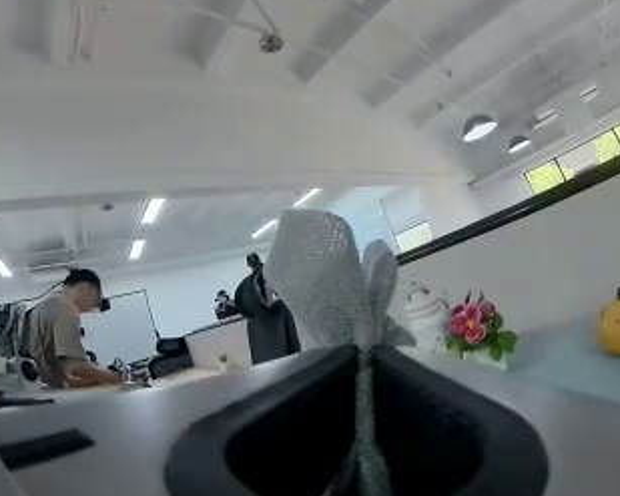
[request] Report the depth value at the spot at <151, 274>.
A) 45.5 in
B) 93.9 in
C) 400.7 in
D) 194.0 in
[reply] D
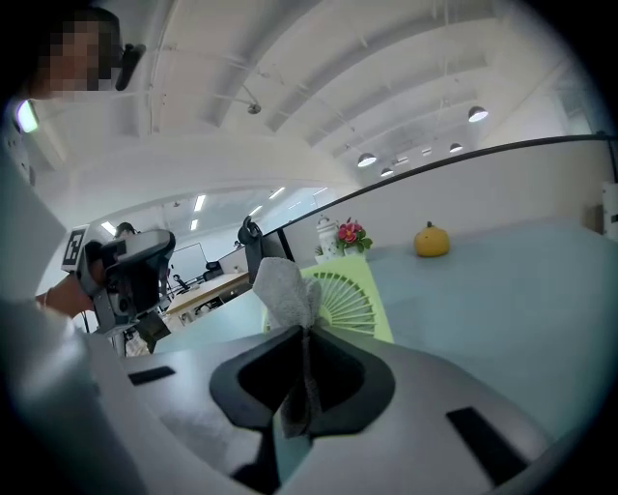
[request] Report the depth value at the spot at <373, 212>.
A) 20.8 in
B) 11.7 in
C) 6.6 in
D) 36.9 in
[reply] A
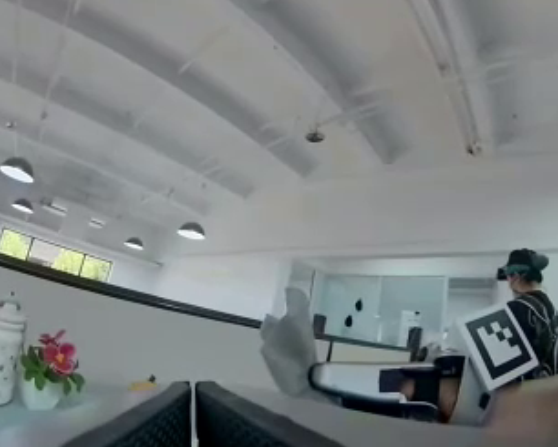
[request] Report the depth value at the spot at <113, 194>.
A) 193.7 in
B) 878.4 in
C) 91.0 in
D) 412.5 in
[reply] A
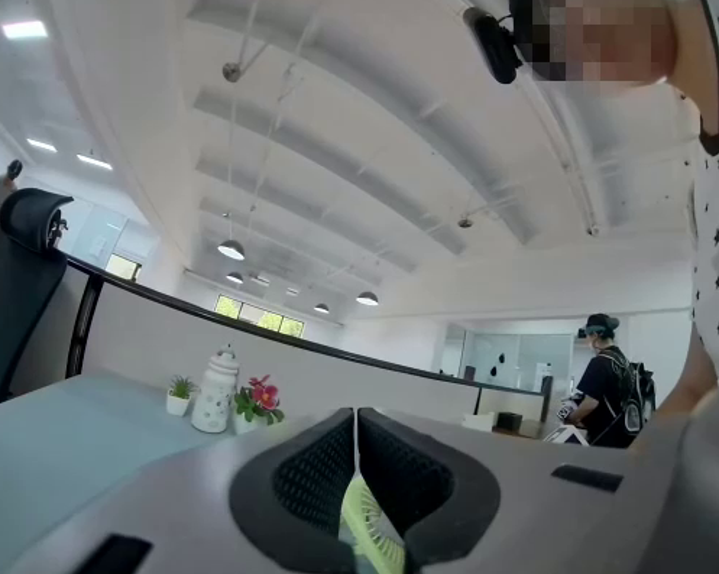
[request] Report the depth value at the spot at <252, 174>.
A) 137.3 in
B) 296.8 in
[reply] A
